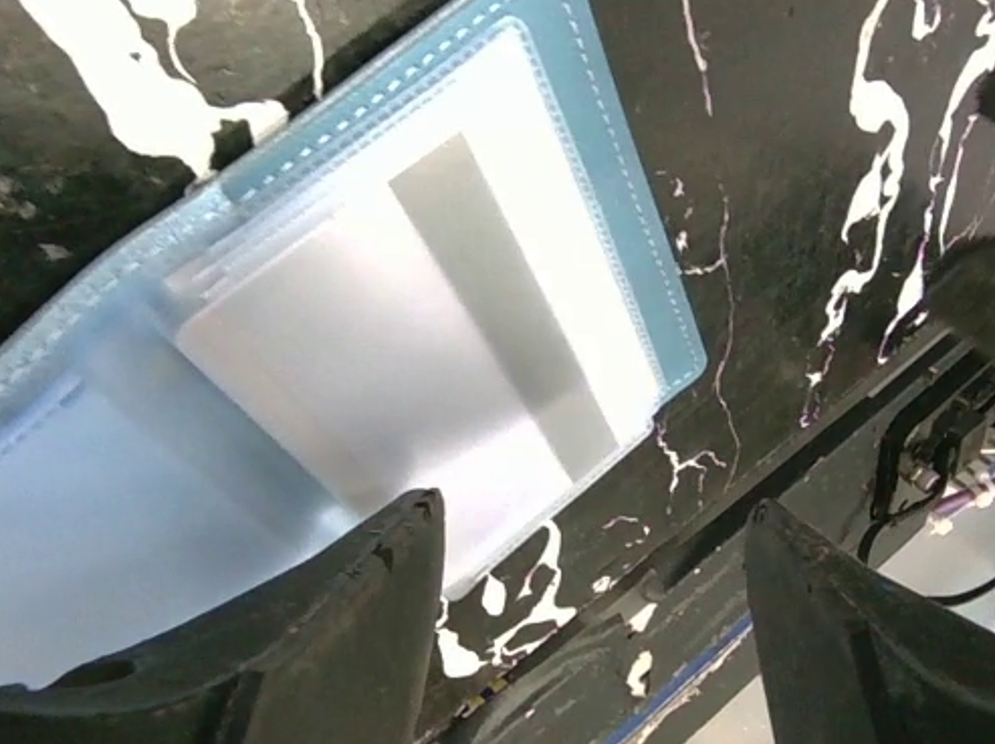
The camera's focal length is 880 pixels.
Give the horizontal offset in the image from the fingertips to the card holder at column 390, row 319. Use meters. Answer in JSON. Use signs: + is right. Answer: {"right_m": -0.030}
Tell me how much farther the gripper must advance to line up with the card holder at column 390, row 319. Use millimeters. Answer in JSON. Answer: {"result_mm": 14}
